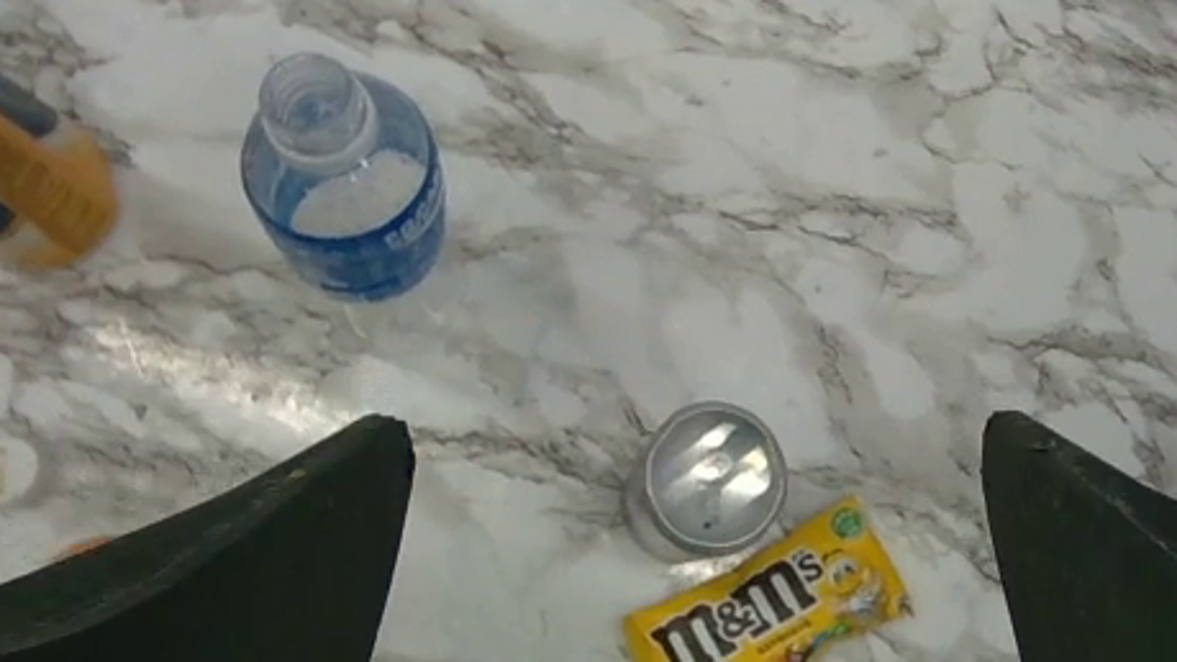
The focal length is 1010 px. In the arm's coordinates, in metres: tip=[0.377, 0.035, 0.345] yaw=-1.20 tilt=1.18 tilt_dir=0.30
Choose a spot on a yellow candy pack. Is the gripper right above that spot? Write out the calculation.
Yellow candy pack: pixel (716, 645)
Spot straight below the gripper: (607, 564)
Offset right in the image ≈ 0.048 m
Offset up in the image ≈ -0.035 m
Image right, in the arm's axes = (cos(yaw), sin(yaw)) = (cos(-1.20), sin(-1.20)) = (0.362, -0.932)
Image up, in the arm's axes = (-sin(yaw), cos(yaw)) = (0.932, 0.362)
Move = offset right × image right + offset up × image up = 0.048 × (0.362, -0.932) + (-0.035) × (0.932, 0.362) = (-0.015, -0.057) m
Goal = tip + move = (0.377, 0.035) + (-0.015, -0.057) = (0.362, -0.022) m
Distance to move = √((-0.015)² + (-0.057)²) = 0.059 m
Lined up (within 0.02 m)? 0.059 ≥ 0.02, so no
